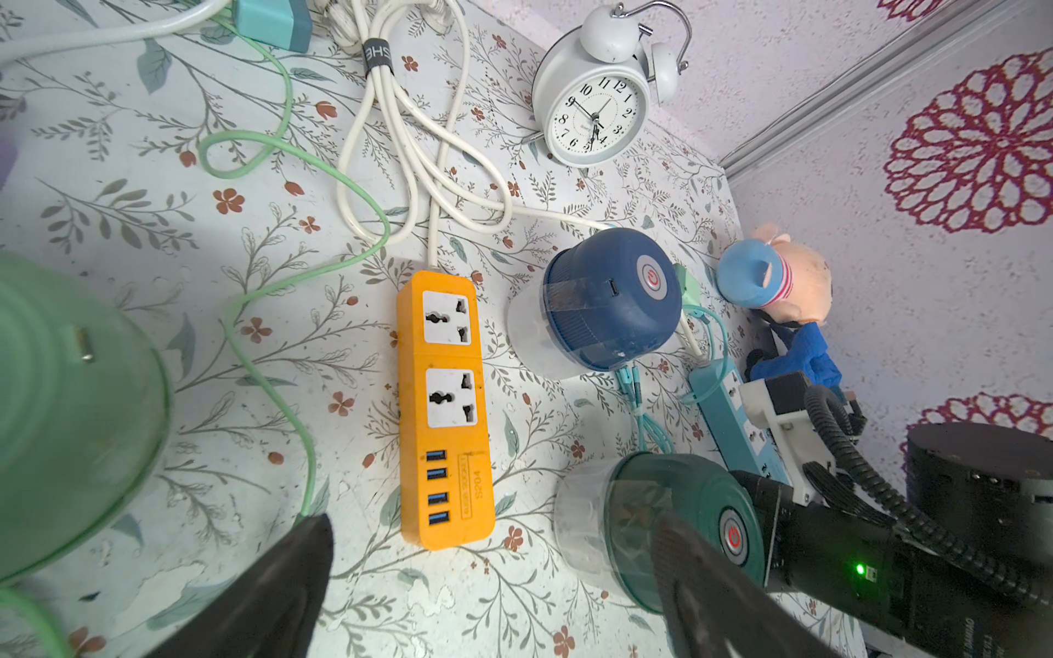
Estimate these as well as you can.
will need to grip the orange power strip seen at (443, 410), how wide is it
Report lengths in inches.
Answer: about 2.0 in
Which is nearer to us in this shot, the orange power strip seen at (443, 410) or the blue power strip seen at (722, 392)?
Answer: the orange power strip
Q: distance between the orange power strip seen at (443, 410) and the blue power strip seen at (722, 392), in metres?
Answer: about 0.316 m
